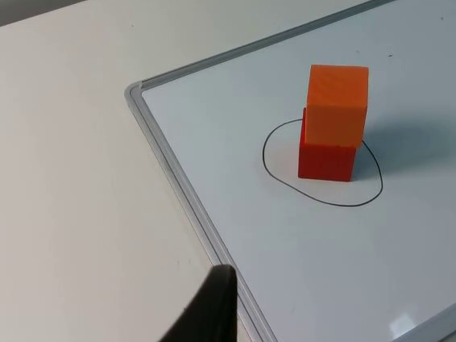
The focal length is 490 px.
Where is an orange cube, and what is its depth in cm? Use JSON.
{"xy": [337, 88], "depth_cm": 41.2}
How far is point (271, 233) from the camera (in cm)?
44.1
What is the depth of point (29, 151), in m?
0.524
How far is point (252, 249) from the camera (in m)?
0.431
